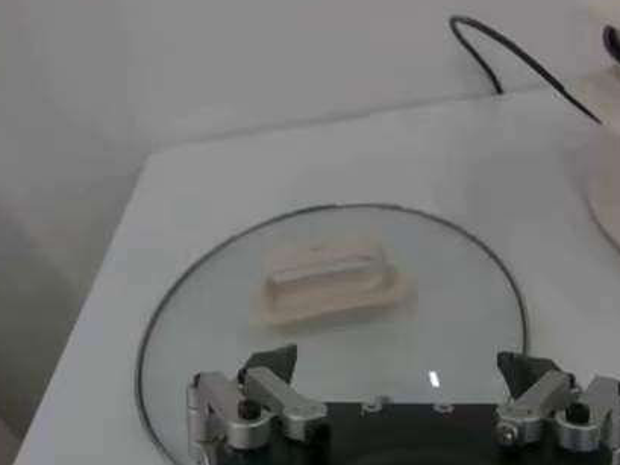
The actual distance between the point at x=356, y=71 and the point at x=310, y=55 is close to 6.0 cm.
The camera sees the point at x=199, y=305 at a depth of 40.4 cm.
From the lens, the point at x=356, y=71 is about 60.7 cm away.
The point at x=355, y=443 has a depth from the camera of 14.2 cm.
